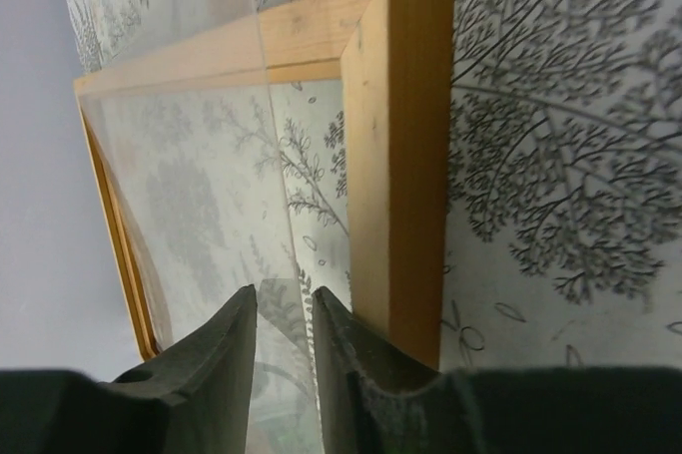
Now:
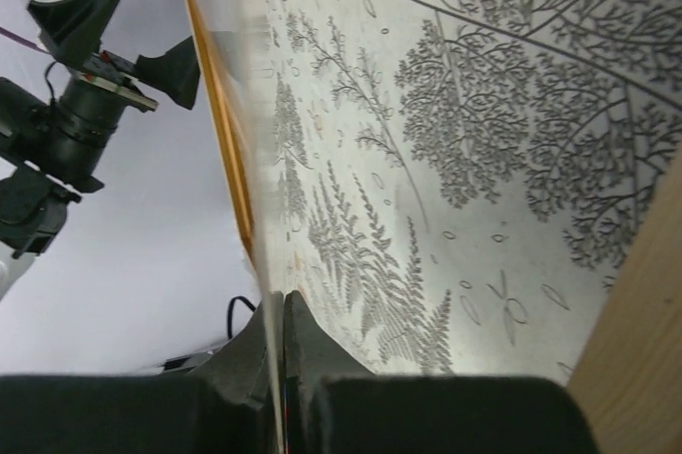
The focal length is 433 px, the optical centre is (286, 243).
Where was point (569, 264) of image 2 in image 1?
[520, 277]
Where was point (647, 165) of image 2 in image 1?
[575, 169]
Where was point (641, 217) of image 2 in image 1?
[578, 215]
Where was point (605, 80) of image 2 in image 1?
[527, 106]
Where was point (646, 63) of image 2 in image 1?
[558, 88]
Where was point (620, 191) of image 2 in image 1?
[555, 196]
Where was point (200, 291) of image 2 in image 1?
hidden
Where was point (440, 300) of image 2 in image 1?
hidden
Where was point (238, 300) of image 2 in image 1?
hidden
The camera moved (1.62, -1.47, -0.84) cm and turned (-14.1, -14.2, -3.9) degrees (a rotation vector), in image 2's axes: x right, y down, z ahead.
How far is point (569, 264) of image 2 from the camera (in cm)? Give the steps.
Match in image 1: (520, 277)
Lens distortion: small
With the camera's turn undone = (520, 277) rotated by (14.1, 14.2, 3.9) degrees = (687, 189)
Parallax in x = 687 - 569 = 118 px
Pixels from centre = 687 - 286 = 401 px
Depth = (focal length * move right - pixels from centre * move ahead) / parallax = (433 * 1.62 - 401 * (-0.84)) / 118 = (701.46 - (-336.84)) / 118 = 1038.3 / 118 = 8.8 cm
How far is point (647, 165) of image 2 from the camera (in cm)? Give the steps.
Match in image 1: (575, 169)
Lens distortion: small
With the camera's turn undone = (575, 169) rotated by (14.1, 14.2, 3.9) degrees = (814, 48)
Parallax in x = 814 - 647 = 167 px
Pixels from centre = 814 - 286 = 528 px
Depth = (focal length * move right - pixels from centre * move ahead) / parallax = (433 * 1.62 - 528 * (-0.84)) / 167 = (701.46 - (-443.52)) / 167 = 1144.98 / 167 = 6.9 cm
